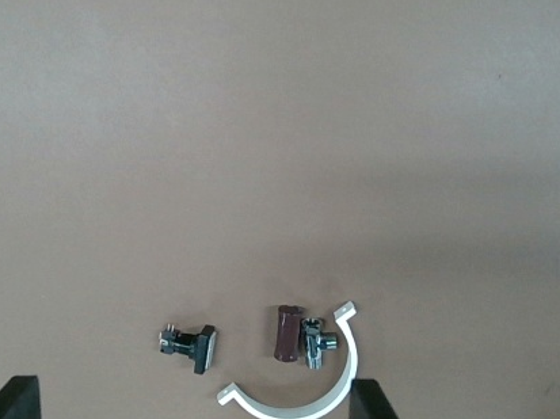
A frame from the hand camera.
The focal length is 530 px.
distance from camera to the point at (395,198):
24.5in
distance from camera to the point at (187,33):
22.6in
distance from camera to the point at (46,213):
23.5in
distance from camera to the point at (111,129):
23.1in
